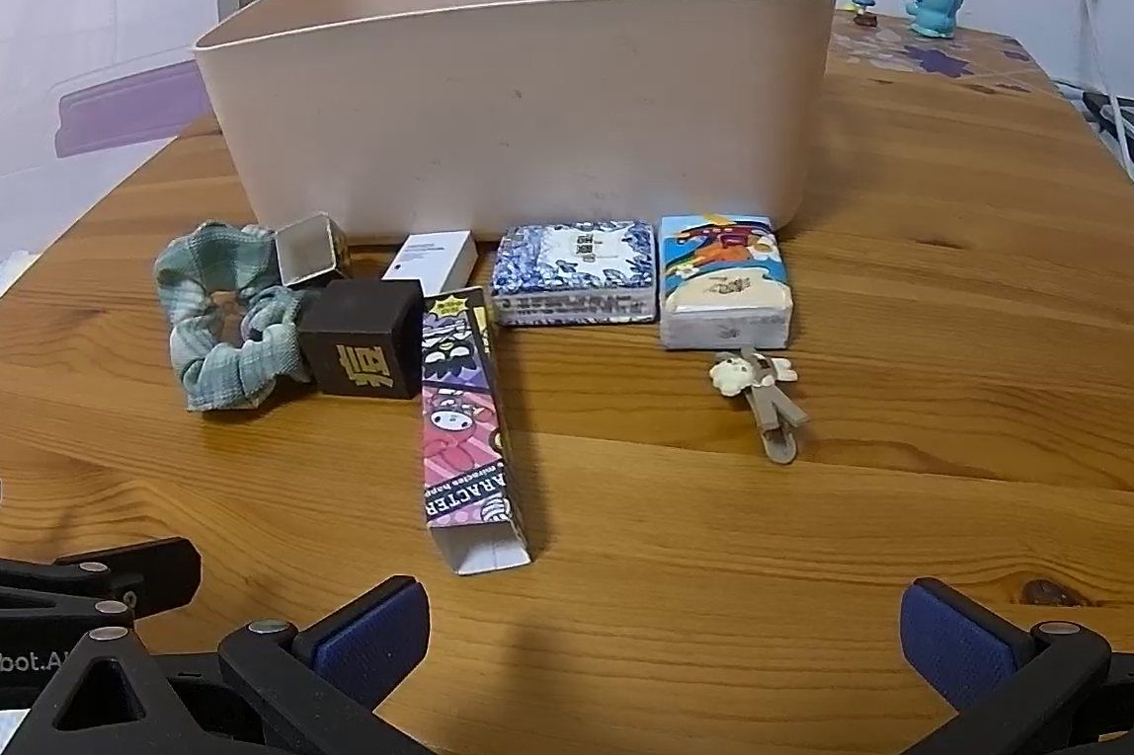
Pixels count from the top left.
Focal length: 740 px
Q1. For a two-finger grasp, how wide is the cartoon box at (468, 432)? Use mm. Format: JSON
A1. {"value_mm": 25}

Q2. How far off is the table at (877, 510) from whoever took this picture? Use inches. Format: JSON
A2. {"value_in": 9.1}

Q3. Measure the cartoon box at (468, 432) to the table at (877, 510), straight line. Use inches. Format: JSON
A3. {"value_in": 5.2}

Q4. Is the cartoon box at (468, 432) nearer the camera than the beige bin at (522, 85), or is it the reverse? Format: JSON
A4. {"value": "cartoon box"}

